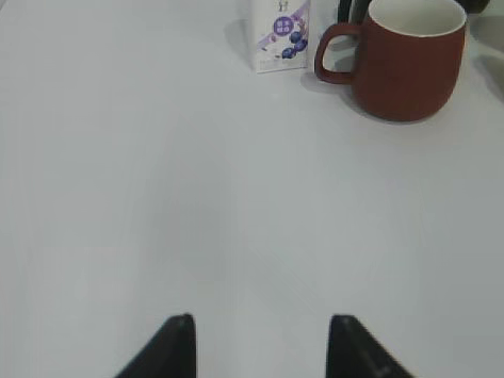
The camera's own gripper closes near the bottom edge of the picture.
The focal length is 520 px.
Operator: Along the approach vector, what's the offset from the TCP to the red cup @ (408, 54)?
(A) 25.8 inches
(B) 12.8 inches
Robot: (B) 12.8 inches
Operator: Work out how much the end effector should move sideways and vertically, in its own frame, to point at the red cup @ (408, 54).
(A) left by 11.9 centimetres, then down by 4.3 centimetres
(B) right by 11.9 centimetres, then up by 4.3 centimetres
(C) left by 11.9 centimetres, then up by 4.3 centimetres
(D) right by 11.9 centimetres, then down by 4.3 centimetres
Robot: (B) right by 11.9 centimetres, then up by 4.3 centimetres
